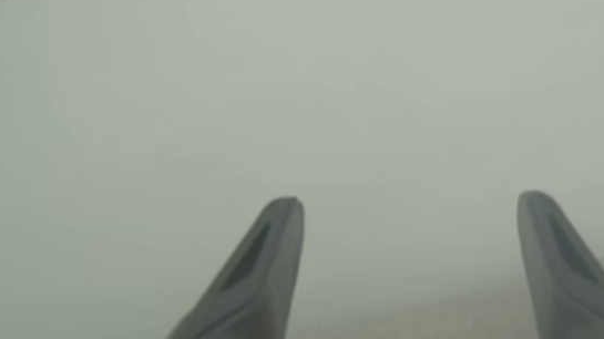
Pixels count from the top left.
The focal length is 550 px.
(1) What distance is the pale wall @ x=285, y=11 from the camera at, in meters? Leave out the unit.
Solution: 0.53
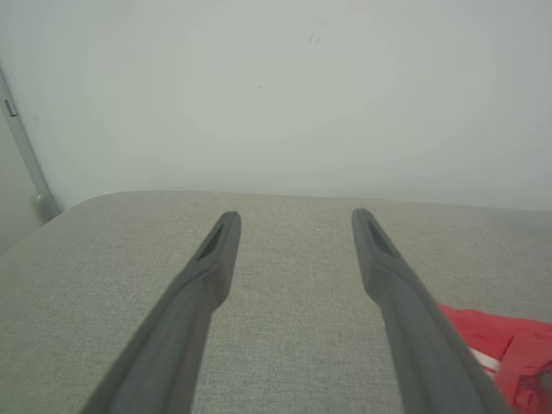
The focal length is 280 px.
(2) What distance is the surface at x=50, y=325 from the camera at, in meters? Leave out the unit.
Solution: 0.28
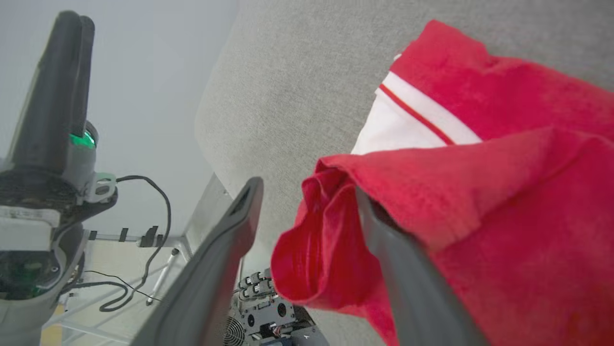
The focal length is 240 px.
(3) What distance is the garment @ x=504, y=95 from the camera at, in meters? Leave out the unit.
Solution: 0.12
